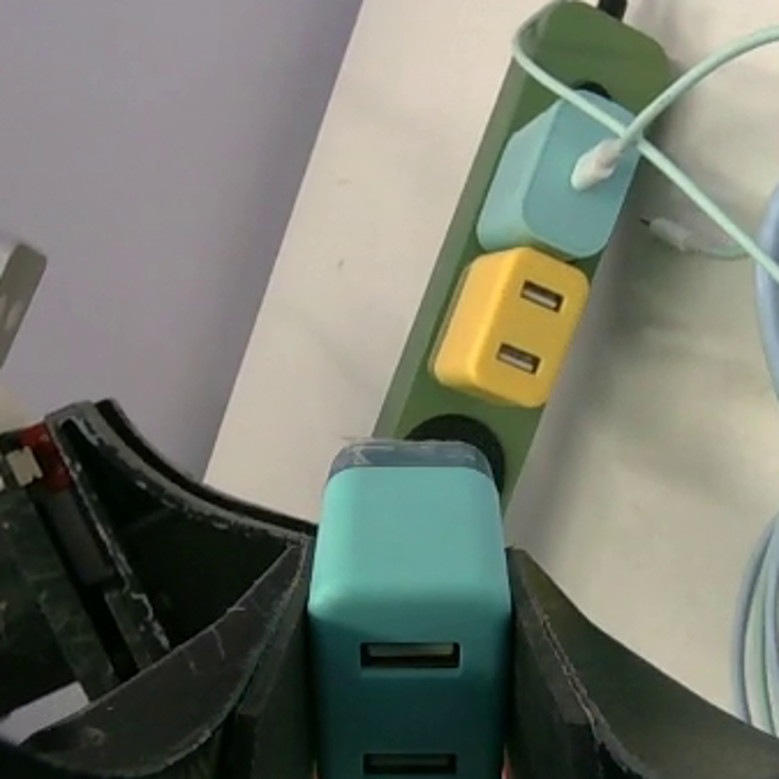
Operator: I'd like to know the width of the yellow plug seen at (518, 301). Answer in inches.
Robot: It's about 1.4 in across.
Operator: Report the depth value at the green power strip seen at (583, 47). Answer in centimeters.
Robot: The camera is 26.1 cm from the green power strip seen at (583, 47).
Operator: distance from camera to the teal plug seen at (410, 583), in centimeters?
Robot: Looks like 11.3 cm.
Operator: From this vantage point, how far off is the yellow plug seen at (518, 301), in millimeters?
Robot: Roughly 252 mm.
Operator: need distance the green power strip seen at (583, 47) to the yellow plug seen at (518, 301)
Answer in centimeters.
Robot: Roughly 7.9 cm.
